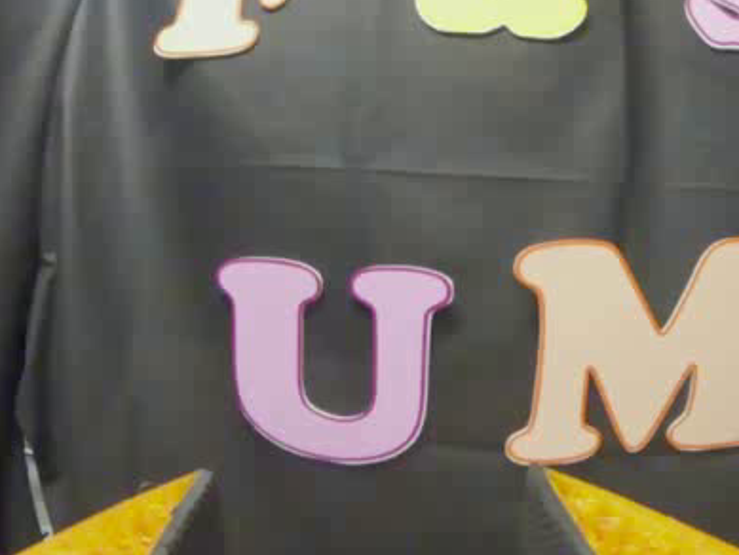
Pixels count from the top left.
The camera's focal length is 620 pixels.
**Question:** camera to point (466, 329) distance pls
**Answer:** roughly 0.790m

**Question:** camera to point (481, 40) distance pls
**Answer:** roughly 0.809m

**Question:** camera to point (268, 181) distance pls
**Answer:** roughly 0.856m

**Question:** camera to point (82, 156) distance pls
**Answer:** roughly 0.906m

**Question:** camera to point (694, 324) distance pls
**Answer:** roughly 0.737m

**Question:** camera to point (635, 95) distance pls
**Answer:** roughly 0.770m

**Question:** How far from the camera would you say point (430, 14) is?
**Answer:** roughly 0.829m

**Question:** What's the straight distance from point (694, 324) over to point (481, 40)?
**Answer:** roughly 0.534m

